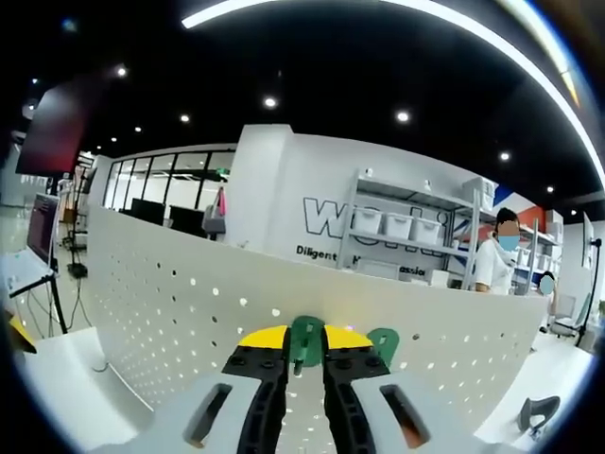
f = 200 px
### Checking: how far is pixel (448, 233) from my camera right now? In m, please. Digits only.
2.24

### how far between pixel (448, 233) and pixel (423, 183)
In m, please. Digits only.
0.78

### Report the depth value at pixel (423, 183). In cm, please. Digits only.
236

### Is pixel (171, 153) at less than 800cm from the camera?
yes

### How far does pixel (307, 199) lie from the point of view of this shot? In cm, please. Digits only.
261

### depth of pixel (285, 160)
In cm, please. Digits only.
263

